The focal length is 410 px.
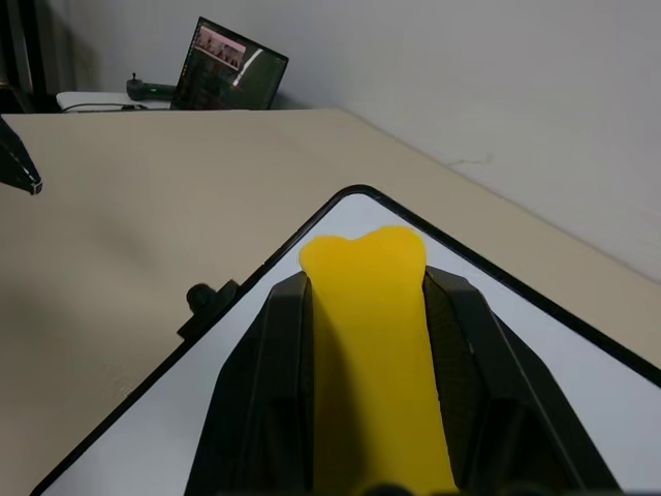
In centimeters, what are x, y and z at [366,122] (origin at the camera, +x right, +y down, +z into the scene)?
(6.7, -21.8, 70.6)

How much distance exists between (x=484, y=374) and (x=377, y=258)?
1.53 inches

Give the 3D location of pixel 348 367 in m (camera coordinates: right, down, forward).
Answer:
(0.005, 0.026, 0.089)

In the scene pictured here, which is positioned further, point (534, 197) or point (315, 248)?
point (534, 197)

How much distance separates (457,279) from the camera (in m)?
0.09

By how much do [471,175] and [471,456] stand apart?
580mm

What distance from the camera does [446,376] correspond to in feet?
0.26

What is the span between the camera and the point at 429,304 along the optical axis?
0.09 metres

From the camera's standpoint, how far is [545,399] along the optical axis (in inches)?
2.47

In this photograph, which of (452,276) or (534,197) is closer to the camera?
(452,276)

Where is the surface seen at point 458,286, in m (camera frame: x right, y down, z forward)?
(0.028, 0.008, 0.086)

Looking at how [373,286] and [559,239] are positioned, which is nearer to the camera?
[373,286]

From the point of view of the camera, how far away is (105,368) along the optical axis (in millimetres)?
221

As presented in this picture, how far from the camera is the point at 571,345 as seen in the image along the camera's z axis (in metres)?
0.11

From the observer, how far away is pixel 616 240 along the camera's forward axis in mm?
499

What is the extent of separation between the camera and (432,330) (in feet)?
0.29

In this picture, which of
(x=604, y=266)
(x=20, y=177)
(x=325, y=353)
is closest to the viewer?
(x=325, y=353)

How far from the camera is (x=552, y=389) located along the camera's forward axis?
0.06 metres

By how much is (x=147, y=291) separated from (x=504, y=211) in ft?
1.47

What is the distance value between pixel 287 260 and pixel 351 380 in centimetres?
7.6

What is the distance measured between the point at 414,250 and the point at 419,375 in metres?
0.03

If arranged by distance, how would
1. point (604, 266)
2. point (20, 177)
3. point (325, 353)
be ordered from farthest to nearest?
point (604, 266), point (20, 177), point (325, 353)
